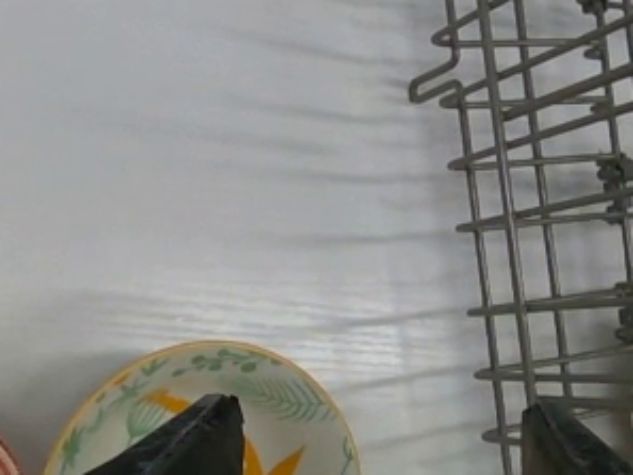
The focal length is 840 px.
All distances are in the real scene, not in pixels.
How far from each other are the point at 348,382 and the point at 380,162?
107 mm

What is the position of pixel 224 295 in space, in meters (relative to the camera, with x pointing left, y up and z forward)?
(0.038, -0.025, 0.364)

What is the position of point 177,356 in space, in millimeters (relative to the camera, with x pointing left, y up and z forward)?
(49, -43, 303)

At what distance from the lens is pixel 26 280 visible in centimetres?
33.0

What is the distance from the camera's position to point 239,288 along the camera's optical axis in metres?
0.367

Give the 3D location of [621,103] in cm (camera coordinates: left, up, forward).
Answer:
(-17.9, 7.9, 48.1)

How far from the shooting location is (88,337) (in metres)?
0.336

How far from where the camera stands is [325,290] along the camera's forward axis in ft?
1.262

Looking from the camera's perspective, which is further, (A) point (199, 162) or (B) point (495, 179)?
(B) point (495, 179)

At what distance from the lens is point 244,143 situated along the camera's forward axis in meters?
0.379

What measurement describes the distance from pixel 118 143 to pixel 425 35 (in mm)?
169

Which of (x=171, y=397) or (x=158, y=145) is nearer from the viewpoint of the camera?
(x=171, y=397)

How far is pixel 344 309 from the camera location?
0.388m

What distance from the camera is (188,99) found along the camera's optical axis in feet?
1.216

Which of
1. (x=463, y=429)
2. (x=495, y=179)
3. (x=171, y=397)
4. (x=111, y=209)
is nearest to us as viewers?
(x=171, y=397)

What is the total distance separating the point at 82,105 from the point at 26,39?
31 millimetres

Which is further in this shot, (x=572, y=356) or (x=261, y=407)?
(x=572, y=356)

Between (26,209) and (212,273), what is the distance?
0.076 m

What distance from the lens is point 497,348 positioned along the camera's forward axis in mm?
425

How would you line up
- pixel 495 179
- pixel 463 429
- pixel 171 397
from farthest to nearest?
1. pixel 495 179
2. pixel 463 429
3. pixel 171 397

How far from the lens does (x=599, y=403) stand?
42.0cm

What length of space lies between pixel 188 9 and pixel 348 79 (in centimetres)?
7.9

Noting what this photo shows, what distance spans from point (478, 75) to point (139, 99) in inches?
7.08
